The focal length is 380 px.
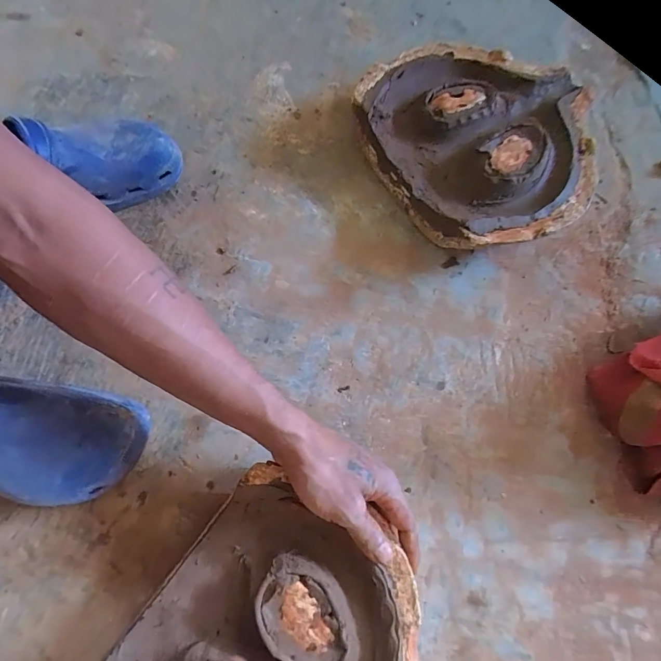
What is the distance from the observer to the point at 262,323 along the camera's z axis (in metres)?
0.431

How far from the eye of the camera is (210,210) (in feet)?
1.541

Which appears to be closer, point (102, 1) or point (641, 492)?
point (641, 492)

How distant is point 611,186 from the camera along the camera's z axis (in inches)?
18.64

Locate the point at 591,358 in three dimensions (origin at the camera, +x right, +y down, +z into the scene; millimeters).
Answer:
(290, 31, 423)

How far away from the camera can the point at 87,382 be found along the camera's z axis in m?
0.413

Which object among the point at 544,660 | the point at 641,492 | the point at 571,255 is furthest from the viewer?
the point at 571,255

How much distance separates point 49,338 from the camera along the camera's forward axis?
1.394 feet

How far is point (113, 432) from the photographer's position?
35.4cm

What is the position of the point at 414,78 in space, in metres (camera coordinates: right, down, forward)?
(0.103, -0.308, 0.466)

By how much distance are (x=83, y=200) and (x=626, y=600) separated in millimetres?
566

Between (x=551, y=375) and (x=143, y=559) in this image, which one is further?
(x=551, y=375)

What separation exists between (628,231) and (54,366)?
0.681 meters

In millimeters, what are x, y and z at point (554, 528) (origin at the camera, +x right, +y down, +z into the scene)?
(220, 195, 374)

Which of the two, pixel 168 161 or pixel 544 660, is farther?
pixel 168 161

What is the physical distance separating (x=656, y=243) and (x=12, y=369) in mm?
752

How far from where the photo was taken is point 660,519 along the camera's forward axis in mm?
373

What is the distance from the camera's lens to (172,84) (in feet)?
1.738

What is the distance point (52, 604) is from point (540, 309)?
1.897ft

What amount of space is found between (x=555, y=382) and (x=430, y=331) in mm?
144

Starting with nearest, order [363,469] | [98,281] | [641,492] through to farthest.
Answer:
[98,281], [363,469], [641,492]

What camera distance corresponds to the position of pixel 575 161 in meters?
0.417

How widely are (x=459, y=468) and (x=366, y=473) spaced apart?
0.137 metres
